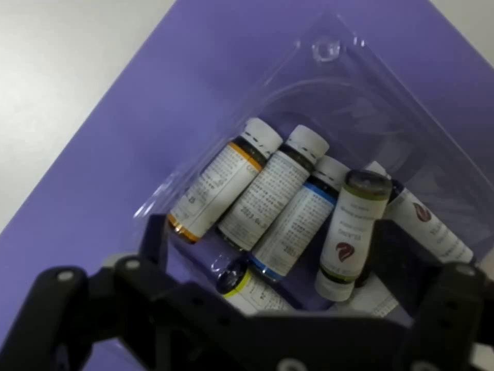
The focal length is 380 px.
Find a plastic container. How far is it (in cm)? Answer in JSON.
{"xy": [332, 90], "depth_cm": 22.6}
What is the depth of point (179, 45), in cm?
21.4
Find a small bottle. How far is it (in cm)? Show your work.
Pixel: (237, 164)
Endpoints: (177, 232), (270, 127)
Apparent span = sqrt((270 - 177)^2 + (232 - 127)^2) = 140 px
Real span ≈ 7.6 cm
Distance from the camera = focal length * real span / apparent span = 380 * 7.6 / 140 = 20.6 cm
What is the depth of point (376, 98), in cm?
22.9
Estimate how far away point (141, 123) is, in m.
0.220
